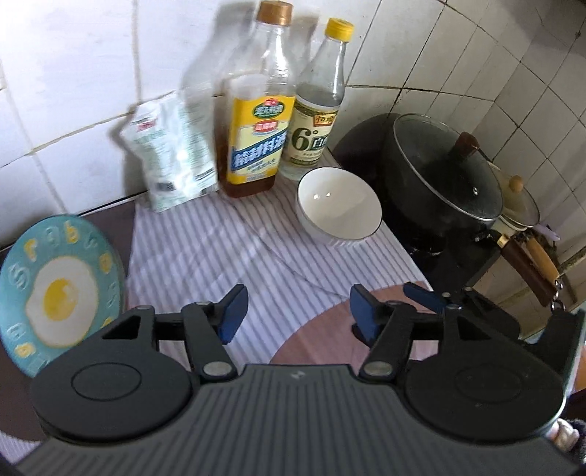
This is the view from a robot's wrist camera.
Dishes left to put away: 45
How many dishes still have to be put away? 45 dishes
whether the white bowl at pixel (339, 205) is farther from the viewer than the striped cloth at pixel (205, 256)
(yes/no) Yes
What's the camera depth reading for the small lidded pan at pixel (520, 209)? Approx. 49.0 cm
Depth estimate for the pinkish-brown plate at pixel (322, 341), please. Approx. 30.6 cm
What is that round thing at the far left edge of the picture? It's a teal plate with a yellow and white design on it.
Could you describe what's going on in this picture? A black gripper is reaching over a kitchen counter covered with a striped cloth. Against the tiled wall are a couple of bottles and a small packet, with some tableware laid out in front. Dark cookware with lids sits on the right.
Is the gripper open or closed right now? It's open.
